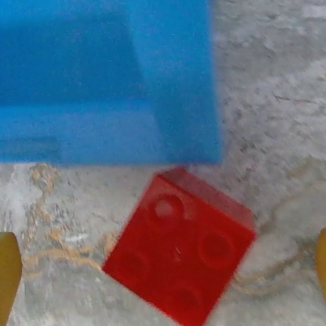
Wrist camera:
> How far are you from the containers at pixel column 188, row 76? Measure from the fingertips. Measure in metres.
Roughly 0.054 metres.
